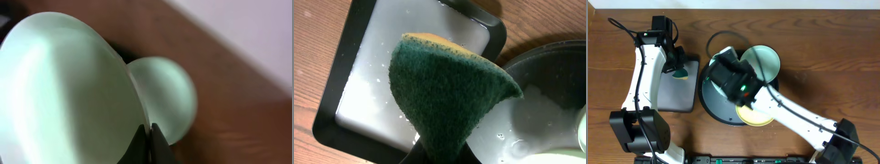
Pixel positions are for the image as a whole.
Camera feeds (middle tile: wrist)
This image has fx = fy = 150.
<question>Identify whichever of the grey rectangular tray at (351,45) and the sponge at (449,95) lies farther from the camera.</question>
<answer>the grey rectangular tray</answer>
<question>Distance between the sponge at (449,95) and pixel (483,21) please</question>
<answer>around 180 millimetres</answer>
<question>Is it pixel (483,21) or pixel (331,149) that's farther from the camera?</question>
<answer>pixel (331,149)</answer>
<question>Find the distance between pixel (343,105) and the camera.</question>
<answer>around 246 millimetres</answer>
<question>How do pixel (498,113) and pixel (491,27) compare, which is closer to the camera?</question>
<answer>pixel (491,27)</answer>
